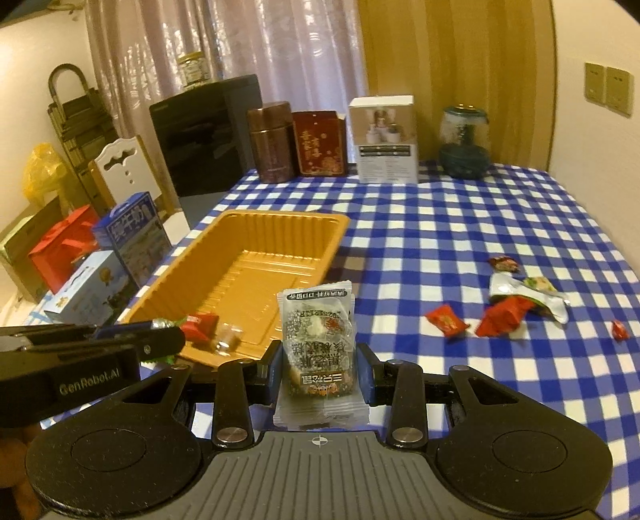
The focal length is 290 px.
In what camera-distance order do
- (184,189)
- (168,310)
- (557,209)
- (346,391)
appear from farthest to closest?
(184,189) → (557,209) → (168,310) → (346,391)

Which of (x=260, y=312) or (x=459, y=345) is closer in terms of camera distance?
(x=459, y=345)

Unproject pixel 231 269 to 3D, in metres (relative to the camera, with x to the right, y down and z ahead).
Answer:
(-0.138, -0.011, 0.462)

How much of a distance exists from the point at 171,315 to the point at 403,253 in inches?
13.48

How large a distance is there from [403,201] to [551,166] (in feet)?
1.650

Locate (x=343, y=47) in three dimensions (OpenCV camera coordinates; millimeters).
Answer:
(122, -1156, 1177)

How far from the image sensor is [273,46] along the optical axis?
122.2 centimetres

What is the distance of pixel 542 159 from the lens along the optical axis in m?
0.610

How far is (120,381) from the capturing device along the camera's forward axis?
105mm

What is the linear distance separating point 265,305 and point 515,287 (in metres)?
0.329

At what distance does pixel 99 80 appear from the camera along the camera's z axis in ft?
4.633

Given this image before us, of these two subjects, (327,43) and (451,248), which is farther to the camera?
(327,43)

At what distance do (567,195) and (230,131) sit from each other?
96.5 centimetres

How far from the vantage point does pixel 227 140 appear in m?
0.858

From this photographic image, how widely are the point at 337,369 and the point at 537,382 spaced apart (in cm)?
25.3

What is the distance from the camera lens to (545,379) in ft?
0.772

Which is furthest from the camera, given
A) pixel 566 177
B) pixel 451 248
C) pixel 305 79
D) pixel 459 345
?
pixel 305 79

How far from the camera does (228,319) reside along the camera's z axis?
1.244 ft

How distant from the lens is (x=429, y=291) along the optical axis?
0.369 m

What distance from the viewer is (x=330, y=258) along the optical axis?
13.72 inches

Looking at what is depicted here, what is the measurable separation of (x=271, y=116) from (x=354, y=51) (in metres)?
1.007

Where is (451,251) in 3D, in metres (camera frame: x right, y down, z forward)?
(0.203, -0.038, 0.425)

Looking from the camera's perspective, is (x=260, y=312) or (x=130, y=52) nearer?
(x=260, y=312)
